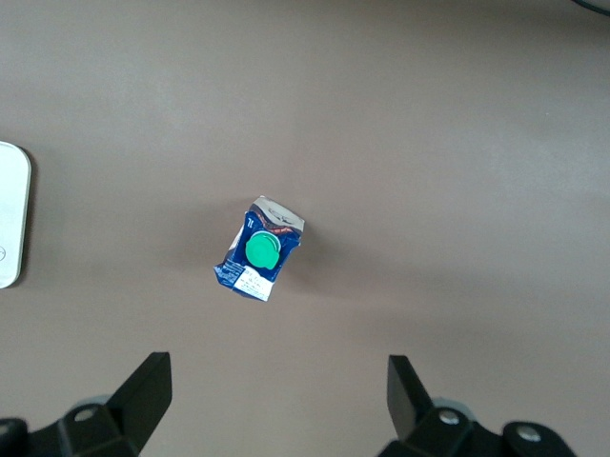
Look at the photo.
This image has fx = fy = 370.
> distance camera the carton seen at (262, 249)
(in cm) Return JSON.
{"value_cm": 35.1}
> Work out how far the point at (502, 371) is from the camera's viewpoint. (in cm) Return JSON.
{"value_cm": 57.7}
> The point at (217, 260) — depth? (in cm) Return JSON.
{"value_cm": 55.5}
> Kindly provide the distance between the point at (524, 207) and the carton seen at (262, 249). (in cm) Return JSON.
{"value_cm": 41.1}
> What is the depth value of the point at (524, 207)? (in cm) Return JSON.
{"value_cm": 53.9}
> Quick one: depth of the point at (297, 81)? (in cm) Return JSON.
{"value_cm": 51.6}
